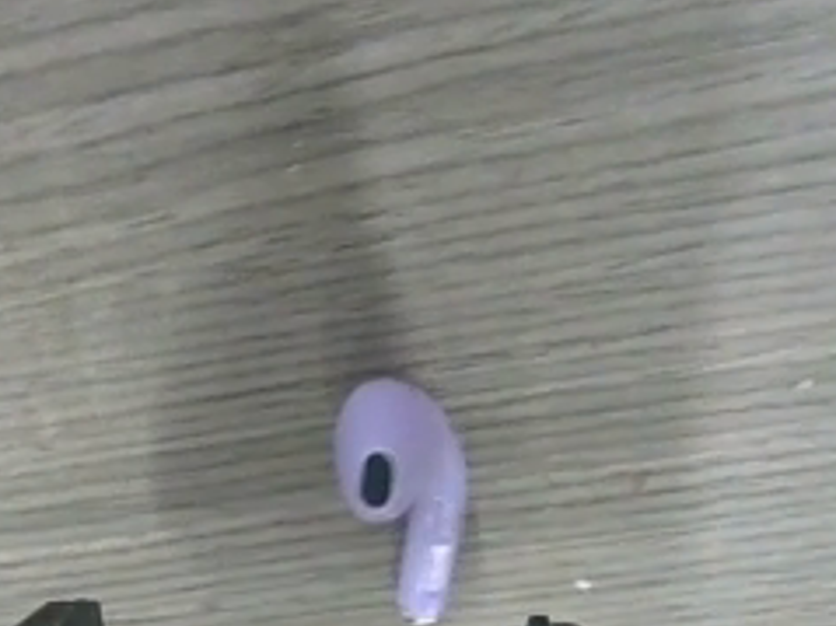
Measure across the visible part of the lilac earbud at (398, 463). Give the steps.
Physical size ≈ 2.5 cm
Edges: (361, 388), (453, 573)
Apparent size = √((453 - 361)² + (573 - 388)²) = 207 px
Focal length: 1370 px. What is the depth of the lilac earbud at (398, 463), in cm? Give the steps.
Depth = focal length × physical size / apparent size = 1370 × 2.5 / 207 = 16.5 cm
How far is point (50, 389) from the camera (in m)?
0.162
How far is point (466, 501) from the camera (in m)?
0.164
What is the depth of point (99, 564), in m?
0.172
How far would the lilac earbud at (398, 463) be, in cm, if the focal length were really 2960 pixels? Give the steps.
Depth = focal length × physical size / apparent size = 2960 × 2.5 / 207 = 35.7 cm
